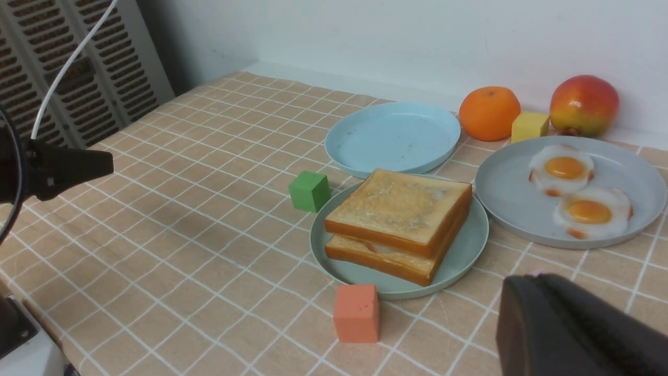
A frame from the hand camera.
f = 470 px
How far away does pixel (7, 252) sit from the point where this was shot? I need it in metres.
0.620 metres from the camera.
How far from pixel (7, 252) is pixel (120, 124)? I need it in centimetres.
Approximately 58.7 centimetres.
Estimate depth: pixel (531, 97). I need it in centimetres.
I'd say 66.7 centimetres.
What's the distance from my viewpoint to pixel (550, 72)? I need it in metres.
Looks like 0.632 metres.
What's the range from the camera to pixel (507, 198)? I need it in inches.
20.8 inches from the camera.
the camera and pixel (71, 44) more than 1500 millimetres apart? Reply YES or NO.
NO
